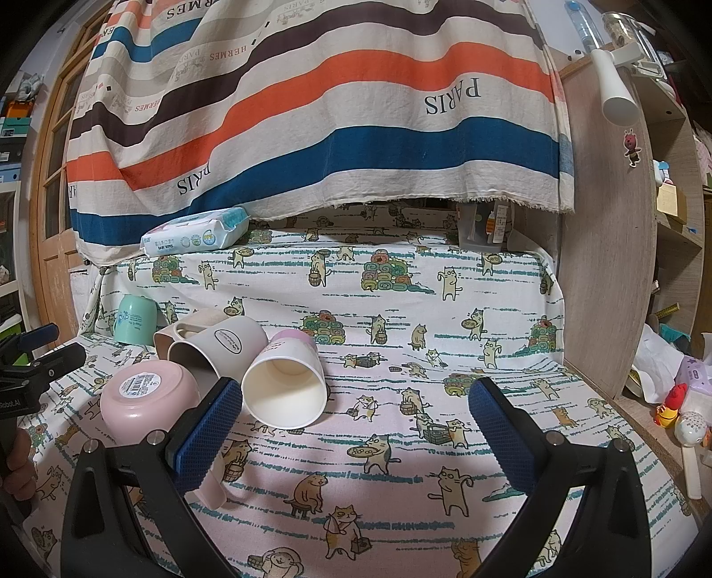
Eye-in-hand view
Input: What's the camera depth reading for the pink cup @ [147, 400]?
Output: 0.126 m
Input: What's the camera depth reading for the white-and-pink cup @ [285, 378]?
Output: 0.292 m
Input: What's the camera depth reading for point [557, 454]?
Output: 0.052 m
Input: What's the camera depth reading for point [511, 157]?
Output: 0.287 m
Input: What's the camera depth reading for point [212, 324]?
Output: 0.330 m
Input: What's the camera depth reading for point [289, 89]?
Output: 0.348 m
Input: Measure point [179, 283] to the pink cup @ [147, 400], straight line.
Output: 0.365 m
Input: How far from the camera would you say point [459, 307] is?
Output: 0.407 m
